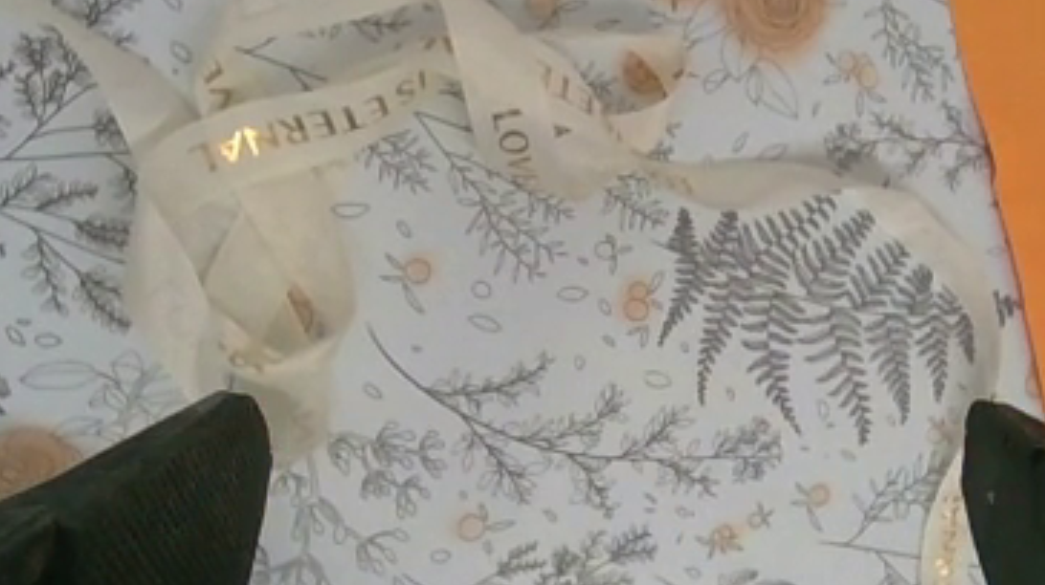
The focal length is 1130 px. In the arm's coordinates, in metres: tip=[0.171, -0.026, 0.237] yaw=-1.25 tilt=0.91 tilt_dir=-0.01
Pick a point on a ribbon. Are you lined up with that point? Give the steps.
Ribbon: at (311, 119)
Where the gripper would land if it went straight down: (344, 317)
Gap right in the picture ≈ -0.011 m
Gap up in the picture ≈ 0.062 m
Picture right, in the arm's axes = (cos(yaw), sin(yaw)) = (cos(-1.25), sin(-1.25)) = (0.315, -0.949)
Picture up, in the arm's axes = (-sin(yaw), cos(yaw)) = (0.949, 0.315)
Move = gap right * picture right + gap up * picture up = -0.011 * (0.315, -0.949) + 0.062 * (0.949, 0.315) = (0.055, 0.030) m
Goal = tip + move = (0.171, -0.026) + (0.055, 0.030) = (0.226, 0.004) m
Length of the move = sqrt(0.055^2 + 0.030^2) = 0.063 m
Lined up (within 0.02 m)? 0.063 >= 0.02, so no
